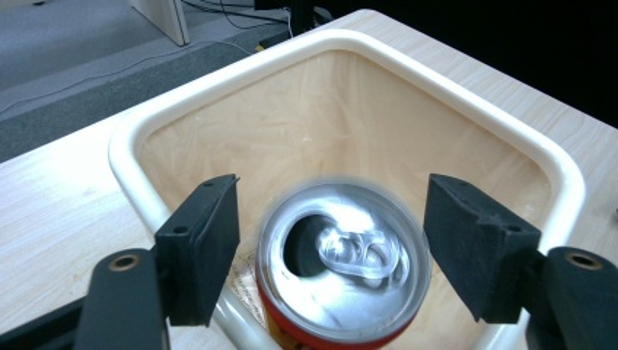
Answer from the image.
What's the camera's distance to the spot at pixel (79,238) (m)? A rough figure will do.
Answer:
Estimated at 0.26m.
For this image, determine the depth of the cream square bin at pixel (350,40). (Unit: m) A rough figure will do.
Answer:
Close to 0.19m.
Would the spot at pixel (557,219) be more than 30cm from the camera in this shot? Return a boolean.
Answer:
false
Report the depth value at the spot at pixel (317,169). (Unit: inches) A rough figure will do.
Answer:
That's 11in.
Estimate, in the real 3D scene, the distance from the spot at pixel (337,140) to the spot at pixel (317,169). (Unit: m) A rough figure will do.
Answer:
Looks like 0.04m.
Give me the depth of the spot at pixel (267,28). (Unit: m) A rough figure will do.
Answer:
The camera is 1.82m from the spot at pixel (267,28).
